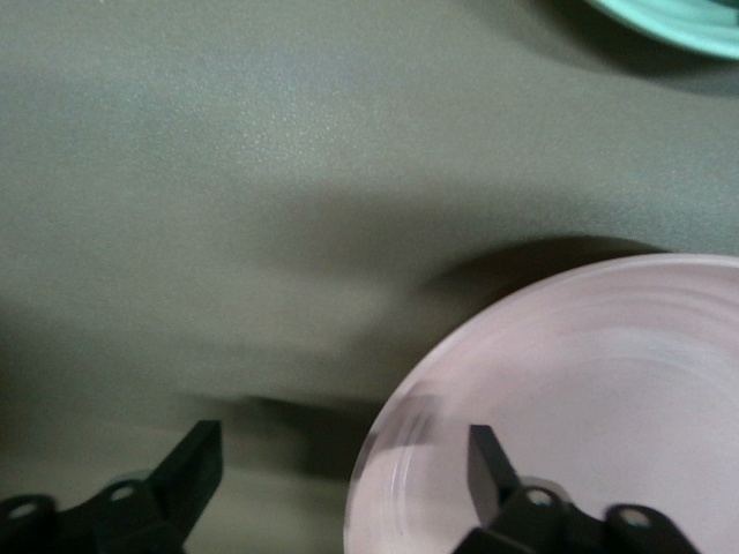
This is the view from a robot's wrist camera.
The range from the camera to the pink plate at pixel 601,404 is 6.3 inches.
The camera is separated from pixel 652,157 by 5.6 inches.
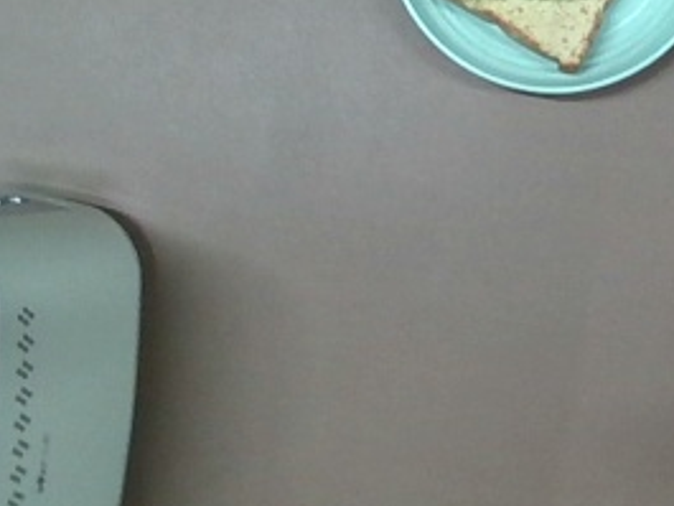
The range from the camera to pixel 334,136 is 24.3 inches.
The camera is separated from pixel 349,331 by 24.6 inches.
